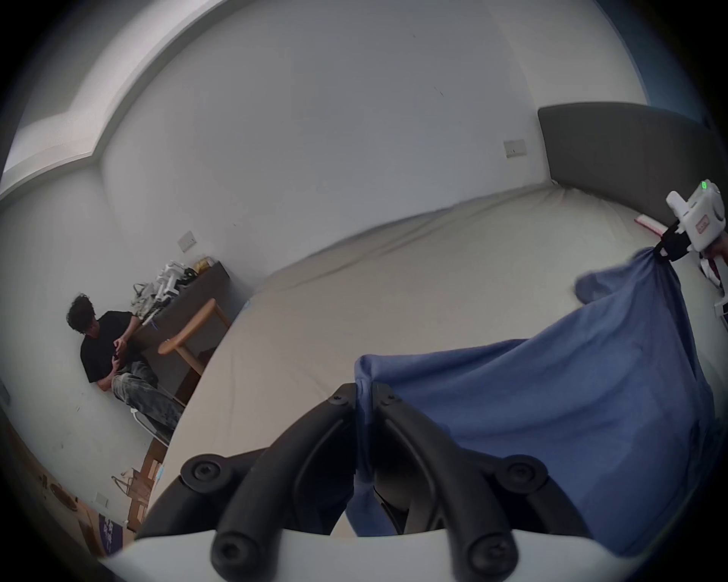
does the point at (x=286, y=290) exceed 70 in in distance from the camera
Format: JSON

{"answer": false}

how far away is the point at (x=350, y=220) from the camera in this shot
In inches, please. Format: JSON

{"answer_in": 44.7}

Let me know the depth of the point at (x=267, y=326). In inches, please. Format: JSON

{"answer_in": 29.5}

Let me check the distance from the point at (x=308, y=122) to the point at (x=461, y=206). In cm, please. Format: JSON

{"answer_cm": 91.2}

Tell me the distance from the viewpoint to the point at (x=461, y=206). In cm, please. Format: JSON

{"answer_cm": 101.8}

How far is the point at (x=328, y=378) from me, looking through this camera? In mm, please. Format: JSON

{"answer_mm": 447}

